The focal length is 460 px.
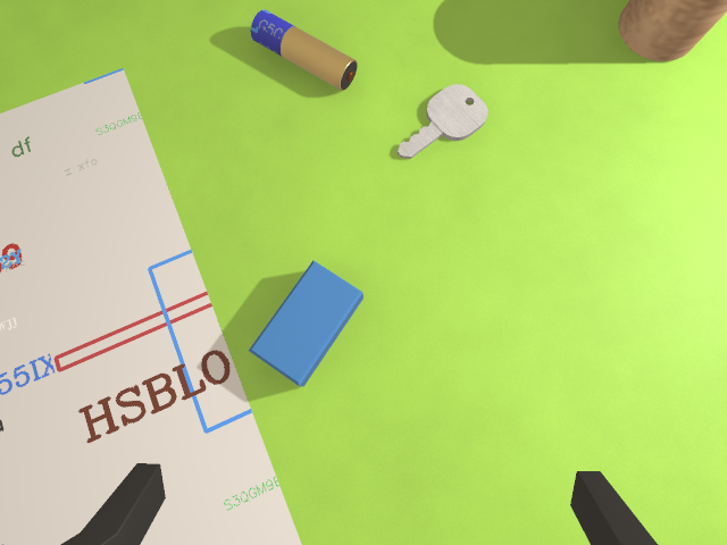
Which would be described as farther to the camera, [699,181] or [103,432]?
[699,181]

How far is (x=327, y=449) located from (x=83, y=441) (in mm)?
93

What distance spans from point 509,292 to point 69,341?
0.179 meters

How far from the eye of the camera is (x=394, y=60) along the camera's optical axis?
0.718 ft

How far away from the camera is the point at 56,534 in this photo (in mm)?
169

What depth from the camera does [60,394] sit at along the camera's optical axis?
0.181m

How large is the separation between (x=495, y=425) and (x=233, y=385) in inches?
4.05

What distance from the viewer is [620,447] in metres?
0.175

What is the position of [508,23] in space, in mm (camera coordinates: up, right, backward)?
(120, 70, -224)

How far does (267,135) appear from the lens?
0.209 metres

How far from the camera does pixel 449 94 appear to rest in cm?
21.0

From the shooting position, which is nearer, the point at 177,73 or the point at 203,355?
the point at 203,355

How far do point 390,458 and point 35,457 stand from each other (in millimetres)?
134

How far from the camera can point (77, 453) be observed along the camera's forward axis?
17.6 cm

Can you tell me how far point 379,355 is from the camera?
18.4 centimetres

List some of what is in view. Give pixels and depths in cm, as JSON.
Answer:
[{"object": "battery", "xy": [303, 50], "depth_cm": 20.5}, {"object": "key", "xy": [448, 119], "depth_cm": 20.7}, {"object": "block", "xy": [307, 324], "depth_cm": 17.3}]

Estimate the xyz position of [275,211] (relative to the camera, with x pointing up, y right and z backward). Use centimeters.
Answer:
(2.6, -3.8, -20.0)
